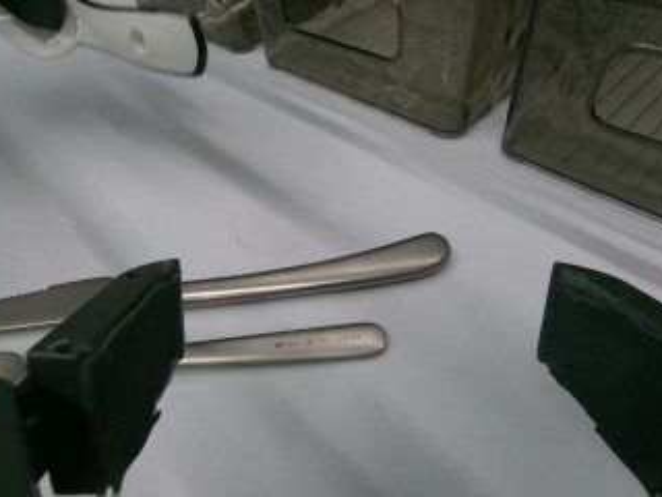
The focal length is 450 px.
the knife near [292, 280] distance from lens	17.4 centimeters
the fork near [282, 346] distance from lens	15.6 centimeters
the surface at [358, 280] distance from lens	17.2 centimeters
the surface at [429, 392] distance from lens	14.2 centimeters
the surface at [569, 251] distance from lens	17.2 centimeters
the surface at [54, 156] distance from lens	25.6 centimeters
